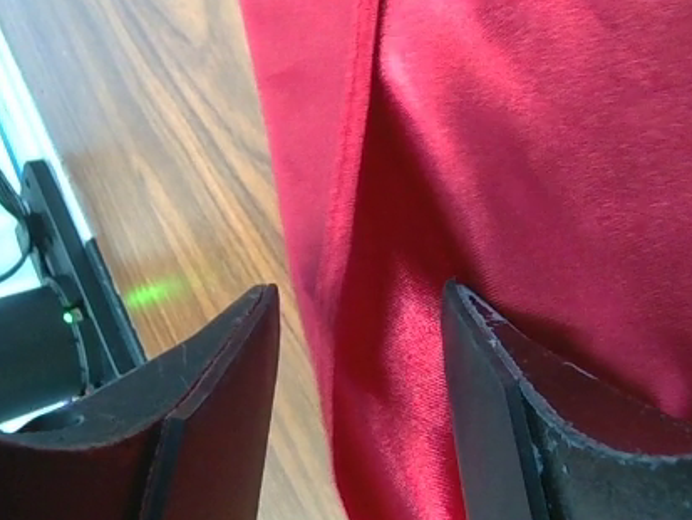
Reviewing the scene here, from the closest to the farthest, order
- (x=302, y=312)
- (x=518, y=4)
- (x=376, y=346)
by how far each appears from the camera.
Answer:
(x=518, y=4)
(x=376, y=346)
(x=302, y=312)

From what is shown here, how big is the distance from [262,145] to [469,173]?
0.088 meters

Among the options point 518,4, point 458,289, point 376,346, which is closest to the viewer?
point 518,4

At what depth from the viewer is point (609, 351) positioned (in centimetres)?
11.7

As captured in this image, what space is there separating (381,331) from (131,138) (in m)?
0.172

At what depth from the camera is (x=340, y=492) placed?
0.177 m

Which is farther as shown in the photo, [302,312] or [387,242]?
[302,312]

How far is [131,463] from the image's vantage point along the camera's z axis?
2.35 inches

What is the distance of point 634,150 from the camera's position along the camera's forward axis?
104 mm

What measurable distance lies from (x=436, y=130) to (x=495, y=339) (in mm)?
48

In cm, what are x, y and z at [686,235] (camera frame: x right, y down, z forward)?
(5.3, -0.4, 10.1)

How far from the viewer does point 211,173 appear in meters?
0.231

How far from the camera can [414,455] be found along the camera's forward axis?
16.0 centimetres

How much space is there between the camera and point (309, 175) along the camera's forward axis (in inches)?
6.55

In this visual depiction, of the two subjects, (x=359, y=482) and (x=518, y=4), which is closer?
(x=518, y=4)

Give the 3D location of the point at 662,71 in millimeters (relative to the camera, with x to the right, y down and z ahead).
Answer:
(49, -29, 98)

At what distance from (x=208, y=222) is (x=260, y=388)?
0.412ft

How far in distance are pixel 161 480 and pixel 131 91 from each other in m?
0.231

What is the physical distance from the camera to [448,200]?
5.36 inches

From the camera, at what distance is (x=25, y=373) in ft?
1.075

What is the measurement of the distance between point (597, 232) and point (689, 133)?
23 millimetres

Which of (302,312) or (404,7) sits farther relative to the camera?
(302,312)

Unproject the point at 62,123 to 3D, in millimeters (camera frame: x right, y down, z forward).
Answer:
(-150, -72, 348)
